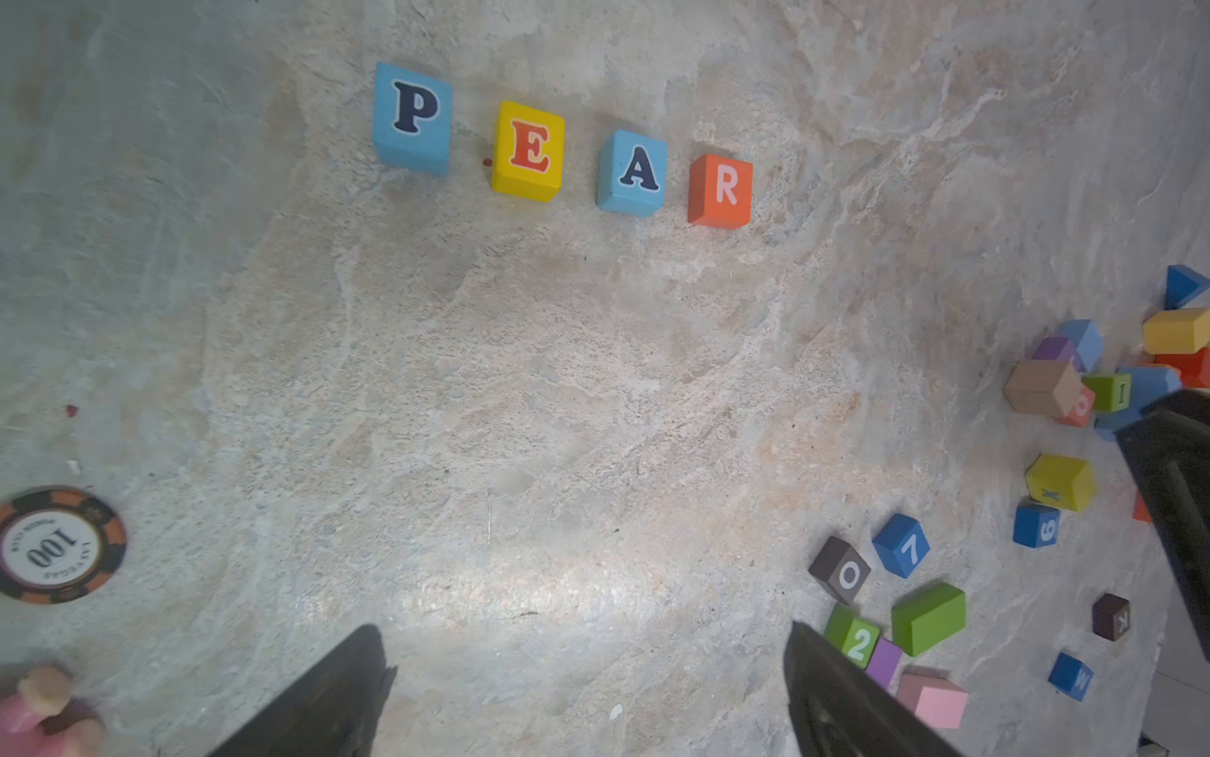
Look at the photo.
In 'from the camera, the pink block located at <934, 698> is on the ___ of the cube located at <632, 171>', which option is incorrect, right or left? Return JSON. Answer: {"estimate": "left"}
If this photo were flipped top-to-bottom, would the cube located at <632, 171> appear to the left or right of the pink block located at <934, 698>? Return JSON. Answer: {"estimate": "left"}
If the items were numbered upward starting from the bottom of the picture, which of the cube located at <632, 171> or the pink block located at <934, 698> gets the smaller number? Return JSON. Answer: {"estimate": "the pink block"}
